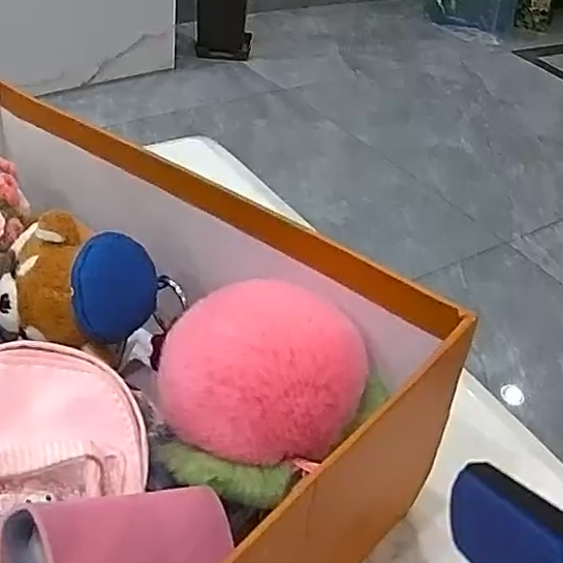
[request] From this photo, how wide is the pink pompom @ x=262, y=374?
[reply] 7.9 cm.
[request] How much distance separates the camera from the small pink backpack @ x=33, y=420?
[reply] 28.5 cm.
